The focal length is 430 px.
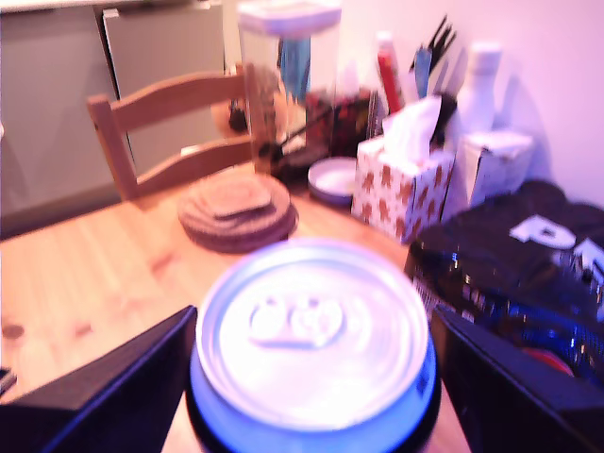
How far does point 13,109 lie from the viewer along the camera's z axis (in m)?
1.628

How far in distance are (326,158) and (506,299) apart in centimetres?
50.2

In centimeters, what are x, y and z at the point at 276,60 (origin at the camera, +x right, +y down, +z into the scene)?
(-5.0, -26.8, 68.3)

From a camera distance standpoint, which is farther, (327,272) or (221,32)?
(221,32)

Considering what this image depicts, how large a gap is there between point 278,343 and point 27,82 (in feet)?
6.323

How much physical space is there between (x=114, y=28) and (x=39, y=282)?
1.410 meters

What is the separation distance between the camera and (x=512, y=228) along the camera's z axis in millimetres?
502

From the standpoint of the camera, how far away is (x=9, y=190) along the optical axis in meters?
1.758

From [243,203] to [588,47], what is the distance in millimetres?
503

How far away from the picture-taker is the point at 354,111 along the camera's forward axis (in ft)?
2.722

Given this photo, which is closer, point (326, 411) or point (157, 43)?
point (326, 411)

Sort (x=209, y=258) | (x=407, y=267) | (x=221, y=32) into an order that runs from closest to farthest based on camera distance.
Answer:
(x=407, y=267) < (x=209, y=258) < (x=221, y=32)

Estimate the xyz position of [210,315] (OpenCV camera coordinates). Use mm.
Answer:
(-25, 22, 108)

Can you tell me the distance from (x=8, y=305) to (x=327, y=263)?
595mm

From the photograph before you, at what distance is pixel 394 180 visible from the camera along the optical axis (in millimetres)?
621

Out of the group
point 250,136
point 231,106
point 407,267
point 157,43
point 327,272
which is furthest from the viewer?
point 157,43

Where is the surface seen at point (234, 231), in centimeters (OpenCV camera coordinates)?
(-11.0, 0.4, 63.7)

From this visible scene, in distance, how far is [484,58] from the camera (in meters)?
0.591

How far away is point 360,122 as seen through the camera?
0.850 metres

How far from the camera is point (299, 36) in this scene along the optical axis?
64.9 centimetres

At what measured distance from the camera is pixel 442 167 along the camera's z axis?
2.048 ft

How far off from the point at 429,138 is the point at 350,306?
567mm

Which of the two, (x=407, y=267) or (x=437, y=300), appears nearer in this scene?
(x=437, y=300)
